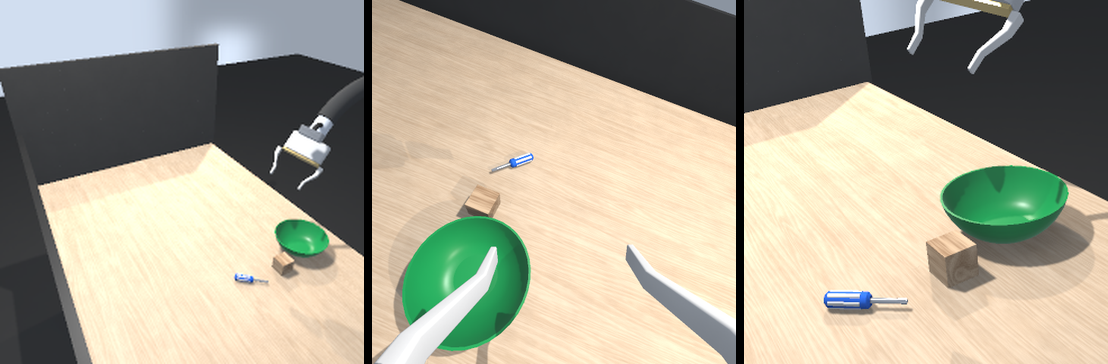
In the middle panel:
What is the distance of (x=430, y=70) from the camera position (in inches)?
19.55

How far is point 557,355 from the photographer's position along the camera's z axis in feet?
0.861

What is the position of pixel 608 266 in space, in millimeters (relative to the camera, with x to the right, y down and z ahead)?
(92, 143, 337)

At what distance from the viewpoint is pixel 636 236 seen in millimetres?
376

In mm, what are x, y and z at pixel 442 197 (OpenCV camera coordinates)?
(-197, 28, 336)

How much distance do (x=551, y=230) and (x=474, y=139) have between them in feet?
0.832

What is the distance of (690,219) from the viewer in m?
0.421

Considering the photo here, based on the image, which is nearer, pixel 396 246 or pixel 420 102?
pixel 396 246

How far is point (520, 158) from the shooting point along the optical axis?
1.281 ft

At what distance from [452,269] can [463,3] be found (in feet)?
2.491

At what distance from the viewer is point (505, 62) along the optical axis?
57.7cm

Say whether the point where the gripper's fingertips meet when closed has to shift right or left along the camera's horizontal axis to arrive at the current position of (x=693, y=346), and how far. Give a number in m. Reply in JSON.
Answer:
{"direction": "right", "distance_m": 0.202}

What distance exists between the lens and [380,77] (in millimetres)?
448

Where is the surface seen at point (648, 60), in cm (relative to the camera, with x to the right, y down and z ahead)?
(26.5, -34.2, 56.8)

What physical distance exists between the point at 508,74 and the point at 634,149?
0.403 m

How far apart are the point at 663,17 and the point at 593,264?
0.594 metres

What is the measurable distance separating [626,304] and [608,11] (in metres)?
0.658

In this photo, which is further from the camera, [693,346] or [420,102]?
[420,102]

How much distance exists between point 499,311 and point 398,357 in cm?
22.4

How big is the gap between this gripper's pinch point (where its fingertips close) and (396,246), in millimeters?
292

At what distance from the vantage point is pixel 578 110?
531mm

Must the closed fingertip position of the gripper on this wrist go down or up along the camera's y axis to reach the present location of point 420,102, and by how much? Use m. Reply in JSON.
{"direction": "up", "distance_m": 0.229}

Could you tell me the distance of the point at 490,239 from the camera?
30.3 centimetres
